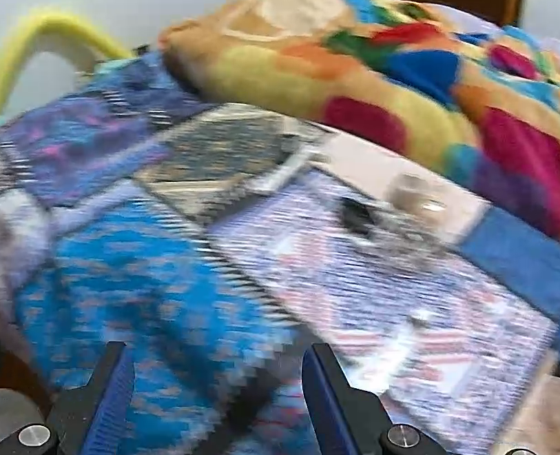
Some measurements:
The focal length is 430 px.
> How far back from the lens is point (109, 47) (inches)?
47.5 in
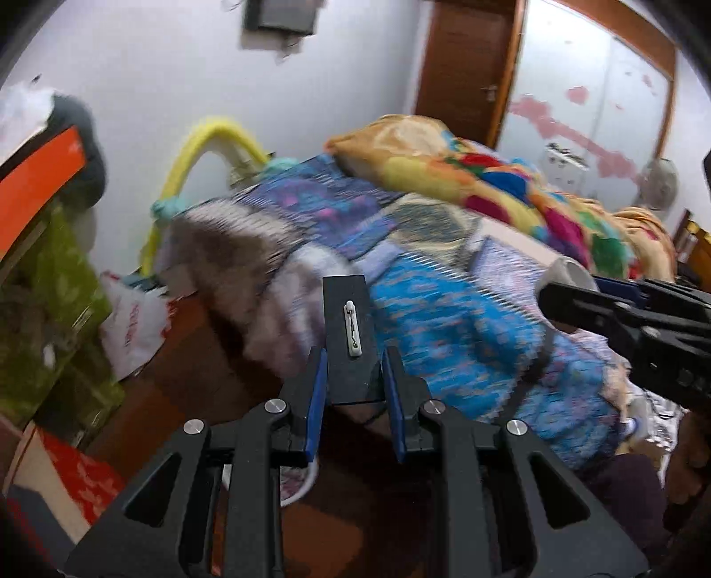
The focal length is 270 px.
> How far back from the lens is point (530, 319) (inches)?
13.5 in
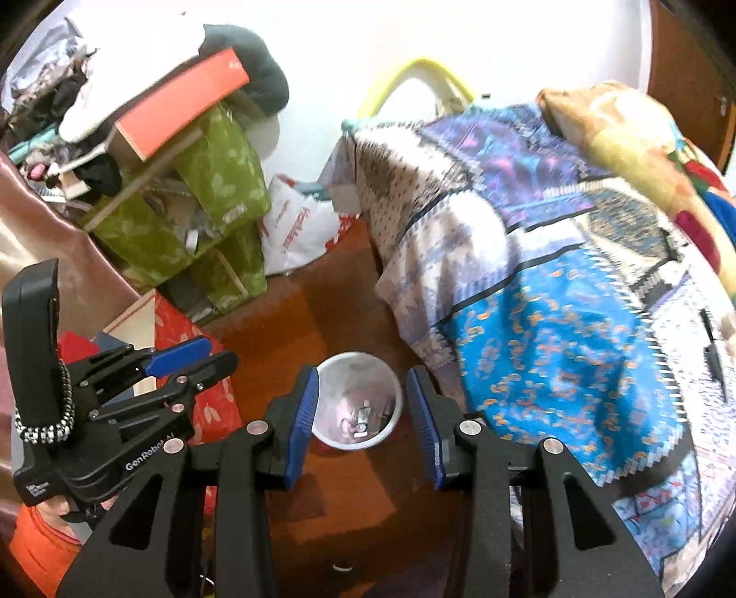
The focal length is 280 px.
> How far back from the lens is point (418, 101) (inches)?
35.9 in
